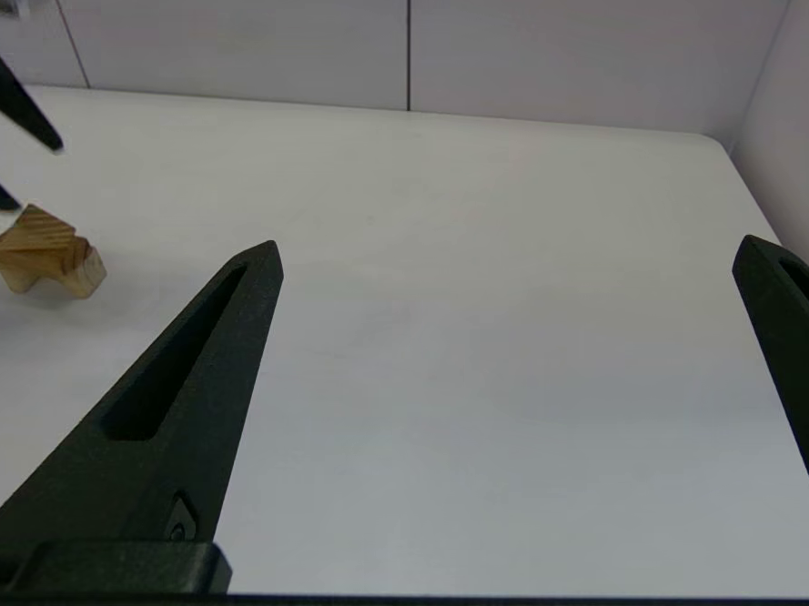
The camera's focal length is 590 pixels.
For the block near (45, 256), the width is 2.8 inches.
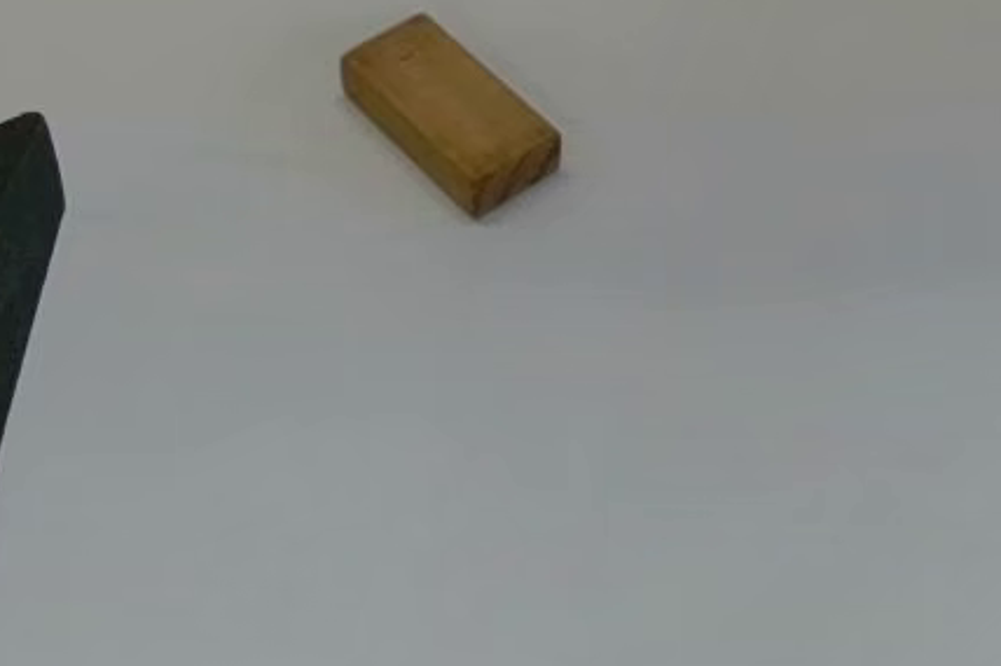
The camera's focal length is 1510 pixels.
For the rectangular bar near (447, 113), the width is 1.3 inches.
